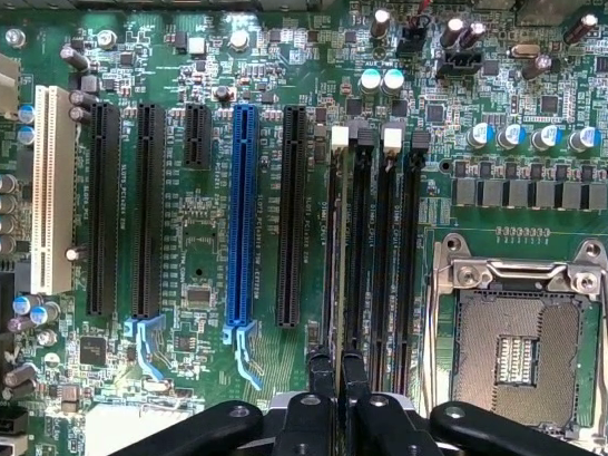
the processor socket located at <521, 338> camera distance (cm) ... 18
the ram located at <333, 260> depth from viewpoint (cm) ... 18
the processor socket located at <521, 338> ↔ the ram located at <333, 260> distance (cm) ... 8
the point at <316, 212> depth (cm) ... 19
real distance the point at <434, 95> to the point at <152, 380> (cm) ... 17
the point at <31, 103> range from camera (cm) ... 19
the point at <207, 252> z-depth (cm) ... 19
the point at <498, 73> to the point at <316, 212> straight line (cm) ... 9
